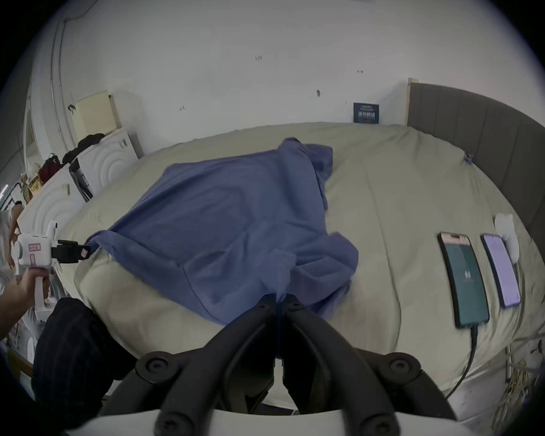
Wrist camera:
Which one's further back, pixel (259, 171) or pixel (236, 93)?
Answer:
Pixel (236, 93), by depth.
Which one's further back, pixel (387, 153) or pixel (156, 341)?
Answer:
Pixel (387, 153), by depth.
Which one's further back, pixel (201, 221) or pixel (248, 243)?
Answer:
Pixel (201, 221), by depth.
Please tell me the depth of pixel (330, 142) as seen from the camera. Measure in metres.
Answer:
Around 0.550m.
Work out how far pixel (201, 221) is from pixel (259, 171). Measure in metres.
Answer:
Somewhere around 0.180m.
